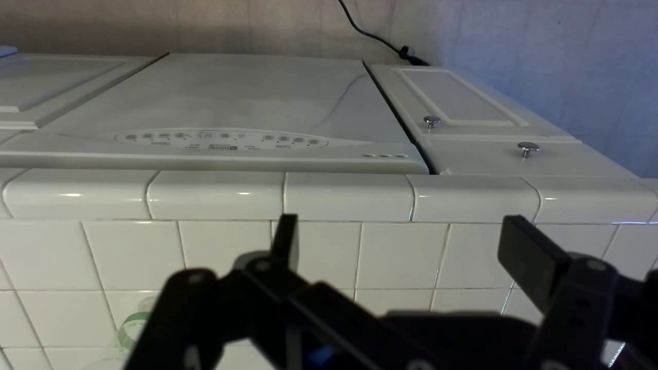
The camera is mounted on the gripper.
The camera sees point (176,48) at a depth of 1.142 m.
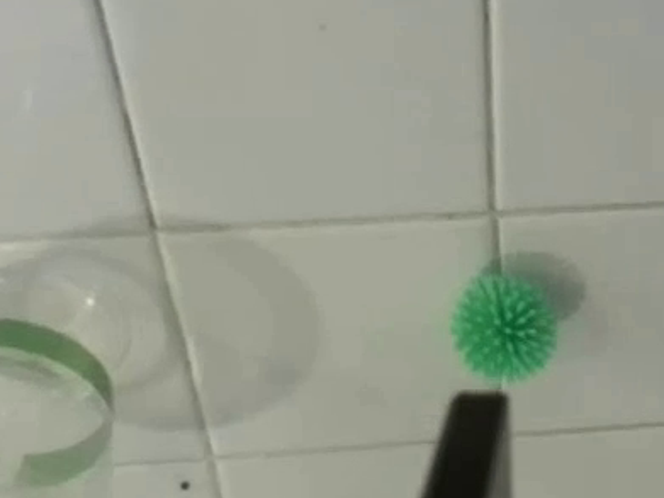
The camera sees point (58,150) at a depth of 0.416 m.
